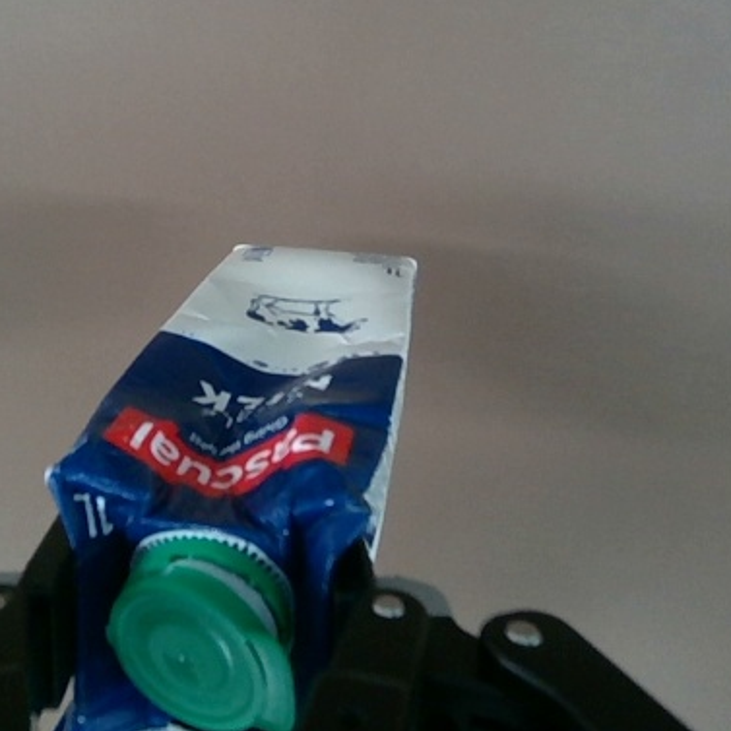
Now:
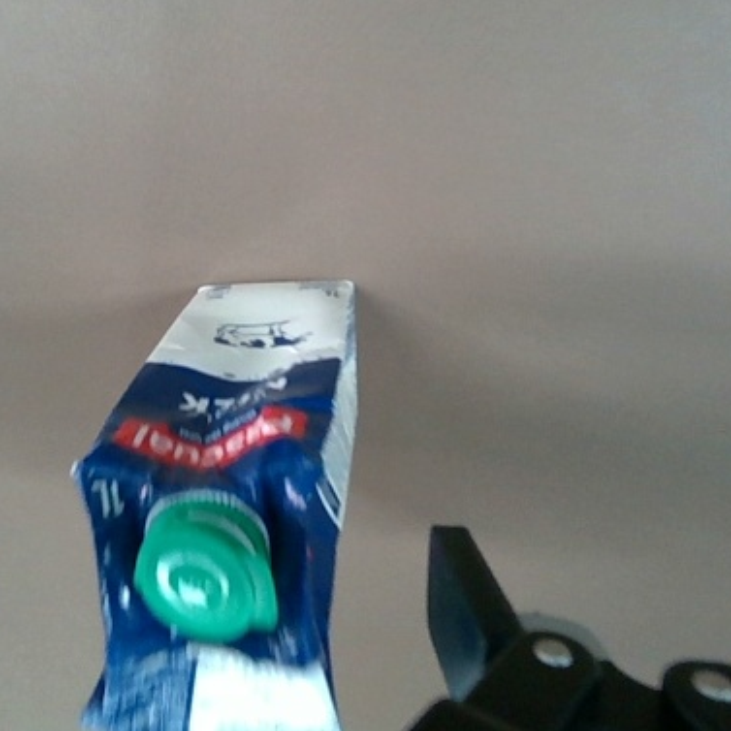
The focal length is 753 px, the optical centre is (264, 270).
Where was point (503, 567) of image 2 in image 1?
[556, 407]
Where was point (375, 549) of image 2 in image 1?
[470, 398]
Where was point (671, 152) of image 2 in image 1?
[684, 125]
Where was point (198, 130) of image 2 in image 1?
[364, 107]
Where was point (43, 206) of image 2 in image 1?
[247, 160]
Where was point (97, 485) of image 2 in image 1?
moved
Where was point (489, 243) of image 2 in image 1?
[560, 186]
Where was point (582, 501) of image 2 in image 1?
[612, 360]
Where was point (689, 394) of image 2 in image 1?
[686, 287]
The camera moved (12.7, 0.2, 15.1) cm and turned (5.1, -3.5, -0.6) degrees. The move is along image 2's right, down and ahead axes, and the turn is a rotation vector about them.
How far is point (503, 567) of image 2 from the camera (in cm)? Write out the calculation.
Match in image 1: (556, 407)
Lens distortion: small
With the camera's turn undone = (556, 407) rotated by (-5.1, 3.5, 0.6) degrees = (615, 486)
Parallax in x = 615 - 503 = 112 px
Pixels from centre = 615 - 264 = 351 px
Depth = (focal length * move right - pixels from centre * move ahead) / parallax = (753 * 12.7 - 351 * 15.1) / 112 = (9563.1 - 5300.1) / 112 = 4263 / 112 = 38.1 cm
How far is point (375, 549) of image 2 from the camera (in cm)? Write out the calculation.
Match in image 1: (470, 398)
Lens distortion: small
With the camera's turn undone = (470, 398) rotated by (-5.1, 3.5, 0.6) degrees = (523, 474)
Parallax in x = 523 - 375 = 148 px
Pixels from centre = 523 - 264 = 259 px
Depth = (focal length * move right - pixels from centre * move ahead) / parallax = (753 * 12.7 - 259 * 15.1) / 148 = (9563.1 - 3910.9) / 148 = 5652.2 / 148 = 38.2 cm
